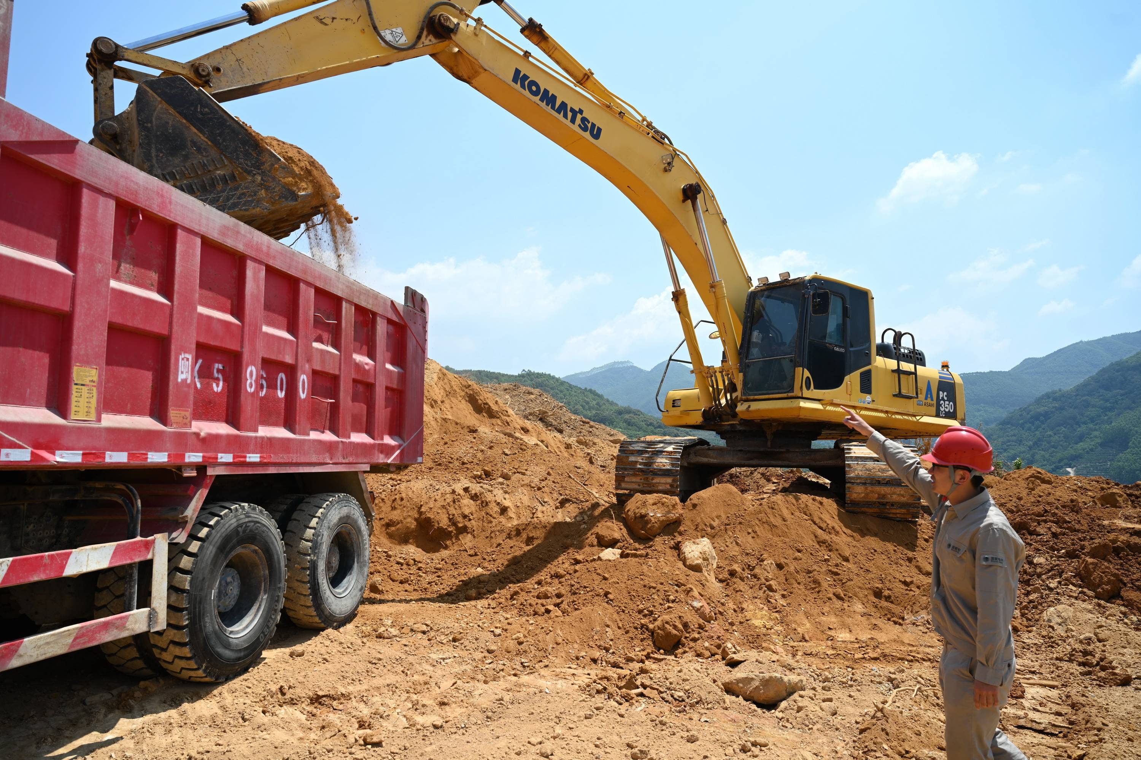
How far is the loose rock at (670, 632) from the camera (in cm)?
580.9
